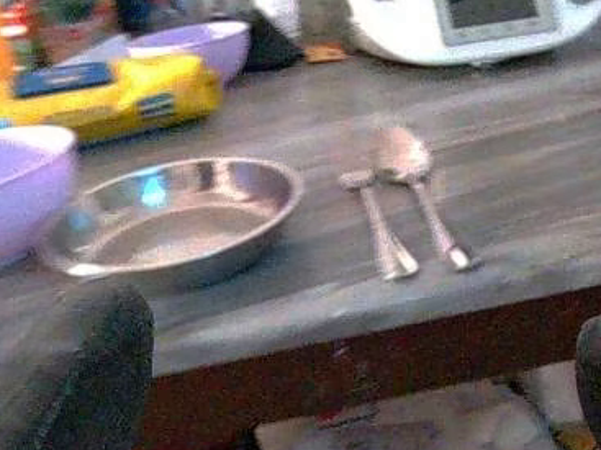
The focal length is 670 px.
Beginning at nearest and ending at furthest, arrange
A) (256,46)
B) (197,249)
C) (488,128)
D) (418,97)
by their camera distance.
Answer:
1. (197,249)
2. (488,128)
3. (418,97)
4. (256,46)

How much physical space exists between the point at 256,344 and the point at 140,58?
17.35 inches

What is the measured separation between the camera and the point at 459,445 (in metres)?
0.838

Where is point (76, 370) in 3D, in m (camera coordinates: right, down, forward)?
(-0.025, 0.016, 0.074)

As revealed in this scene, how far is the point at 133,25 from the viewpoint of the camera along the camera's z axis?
847 millimetres

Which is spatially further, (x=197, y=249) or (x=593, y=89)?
(x=593, y=89)

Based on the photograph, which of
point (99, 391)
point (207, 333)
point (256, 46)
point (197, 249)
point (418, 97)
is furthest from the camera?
point (256, 46)

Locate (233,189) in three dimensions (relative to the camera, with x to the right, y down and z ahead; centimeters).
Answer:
(-4.4, -2.3, 44.8)

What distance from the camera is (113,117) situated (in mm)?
617

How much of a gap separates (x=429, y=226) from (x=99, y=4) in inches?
22.18

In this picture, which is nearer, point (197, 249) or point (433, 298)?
point (433, 298)

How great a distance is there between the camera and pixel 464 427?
0.862 meters

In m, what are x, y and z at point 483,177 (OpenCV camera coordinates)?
(0.125, -0.032, 0.456)

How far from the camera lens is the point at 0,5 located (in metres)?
0.789

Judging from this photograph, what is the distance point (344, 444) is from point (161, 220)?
1.813ft

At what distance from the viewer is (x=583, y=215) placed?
38.9 cm

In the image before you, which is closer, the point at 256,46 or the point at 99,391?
the point at 99,391

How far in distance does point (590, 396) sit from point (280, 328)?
0.821 ft

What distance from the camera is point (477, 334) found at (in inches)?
14.01

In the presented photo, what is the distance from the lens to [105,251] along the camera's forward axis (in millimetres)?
404

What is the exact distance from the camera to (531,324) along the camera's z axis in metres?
0.358

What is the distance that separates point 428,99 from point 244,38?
0.258m

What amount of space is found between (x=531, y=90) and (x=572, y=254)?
305 mm
